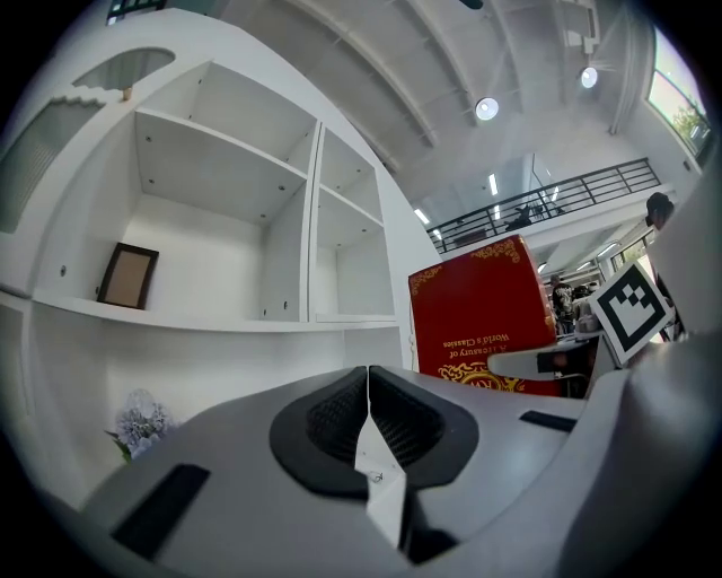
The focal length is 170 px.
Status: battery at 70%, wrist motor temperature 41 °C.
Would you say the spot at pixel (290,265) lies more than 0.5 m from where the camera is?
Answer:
no
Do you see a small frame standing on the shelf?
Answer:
Yes, a small dark-edged frame is standing on the shelf.
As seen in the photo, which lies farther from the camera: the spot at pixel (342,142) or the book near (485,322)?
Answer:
When the spot at pixel (342,142) and the book near (485,322) are compared by camera distance, the farther is the spot at pixel (342,142).
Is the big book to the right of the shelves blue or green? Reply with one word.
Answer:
Red
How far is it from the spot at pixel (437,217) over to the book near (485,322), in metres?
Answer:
Going straight from the spot at pixel (437,217) to the book near (485,322) covers 5.529 m.
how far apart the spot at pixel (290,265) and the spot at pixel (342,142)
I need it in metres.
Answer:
The spot at pixel (290,265) and the spot at pixel (342,142) sit about 0.498 m from each other.
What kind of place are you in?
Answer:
A large indoor hall with white shelving
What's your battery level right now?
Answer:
It's at 70%
